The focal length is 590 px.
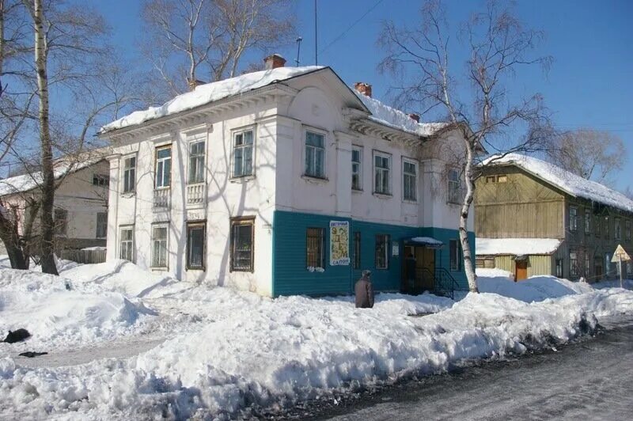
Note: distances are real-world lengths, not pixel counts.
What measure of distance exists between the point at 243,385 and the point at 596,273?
42.4 metres

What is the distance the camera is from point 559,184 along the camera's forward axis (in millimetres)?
37625

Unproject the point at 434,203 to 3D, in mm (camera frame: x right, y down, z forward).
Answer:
(5137, -292, 25828)

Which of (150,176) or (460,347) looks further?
(150,176)

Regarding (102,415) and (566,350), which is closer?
(102,415)

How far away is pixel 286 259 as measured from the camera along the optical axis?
19156mm

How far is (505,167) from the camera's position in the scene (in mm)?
40500

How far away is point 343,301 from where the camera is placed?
20031 millimetres

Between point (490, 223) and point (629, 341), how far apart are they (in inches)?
1092

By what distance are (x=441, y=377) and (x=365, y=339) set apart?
1.31 m

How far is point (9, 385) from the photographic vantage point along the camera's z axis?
22.2 feet

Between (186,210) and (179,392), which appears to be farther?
(186,210)

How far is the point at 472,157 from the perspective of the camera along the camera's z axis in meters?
22.3

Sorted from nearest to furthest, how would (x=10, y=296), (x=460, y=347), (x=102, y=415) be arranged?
1. (x=102, y=415)
2. (x=460, y=347)
3. (x=10, y=296)

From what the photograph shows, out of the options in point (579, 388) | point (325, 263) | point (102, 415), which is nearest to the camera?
point (102, 415)

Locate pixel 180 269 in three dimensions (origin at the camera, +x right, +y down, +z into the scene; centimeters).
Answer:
(-502, 218, 2198)

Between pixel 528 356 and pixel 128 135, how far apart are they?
1917cm

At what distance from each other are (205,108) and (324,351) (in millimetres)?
14297

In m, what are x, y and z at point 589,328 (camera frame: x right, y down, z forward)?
(6.75, 2.91, 14.73)

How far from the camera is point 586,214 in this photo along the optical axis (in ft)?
139

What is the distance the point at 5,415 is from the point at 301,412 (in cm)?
320

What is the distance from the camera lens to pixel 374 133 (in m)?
23.5

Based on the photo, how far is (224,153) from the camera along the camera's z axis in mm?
20953
